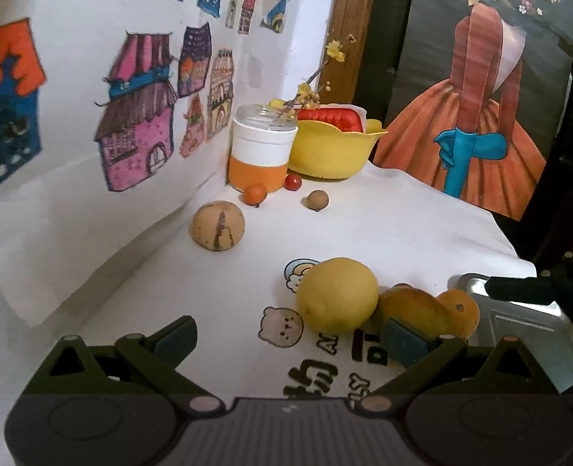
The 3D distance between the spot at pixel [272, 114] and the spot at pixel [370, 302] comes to 28.3cm.
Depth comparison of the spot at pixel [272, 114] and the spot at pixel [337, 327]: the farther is the spot at pixel [272, 114].
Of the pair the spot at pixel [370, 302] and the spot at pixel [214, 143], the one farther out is the spot at pixel [214, 143].
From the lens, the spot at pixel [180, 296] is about 21.7cm away.
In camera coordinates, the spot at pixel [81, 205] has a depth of 14.9cm.
